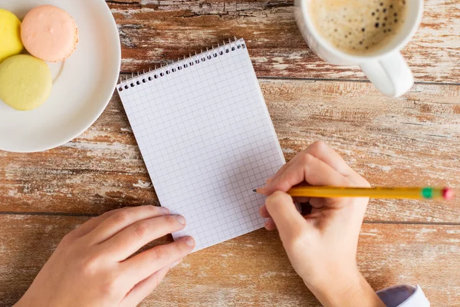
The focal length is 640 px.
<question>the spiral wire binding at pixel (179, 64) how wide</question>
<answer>About 0.9 cm, judging by the image.</answer>
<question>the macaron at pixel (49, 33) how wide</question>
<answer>About 4.5 cm, judging by the image.</answer>
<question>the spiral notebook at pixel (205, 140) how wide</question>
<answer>About 10.9 cm, judging by the image.</answer>
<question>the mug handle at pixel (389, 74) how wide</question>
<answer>About 3.0 cm, judging by the image.</answer>
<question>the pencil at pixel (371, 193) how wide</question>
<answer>About 0.6 cm, judging by the image.</answer>
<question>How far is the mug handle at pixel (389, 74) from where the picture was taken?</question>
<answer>About 45.4 cm.</answer>
